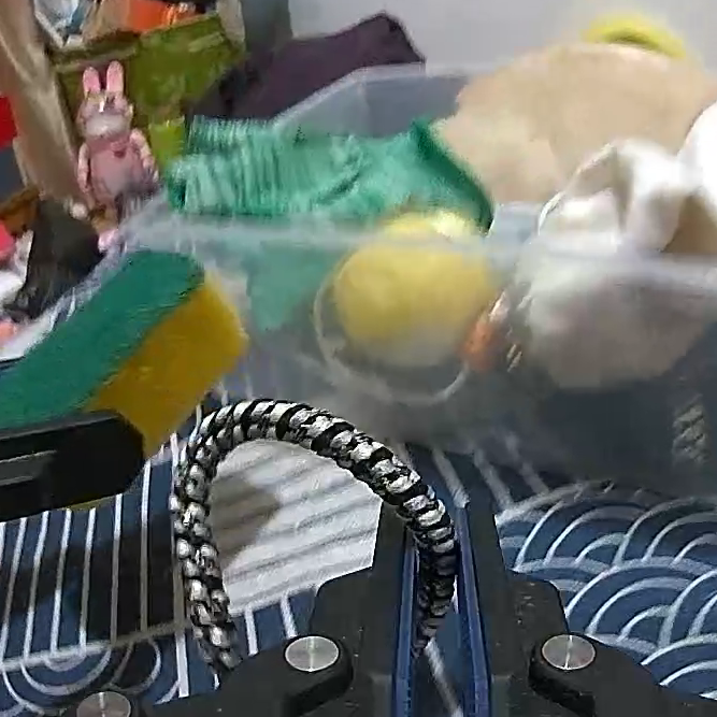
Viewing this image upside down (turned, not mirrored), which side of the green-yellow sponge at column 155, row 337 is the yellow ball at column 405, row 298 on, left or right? left
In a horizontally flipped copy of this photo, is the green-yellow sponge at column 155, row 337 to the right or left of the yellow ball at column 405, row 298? right
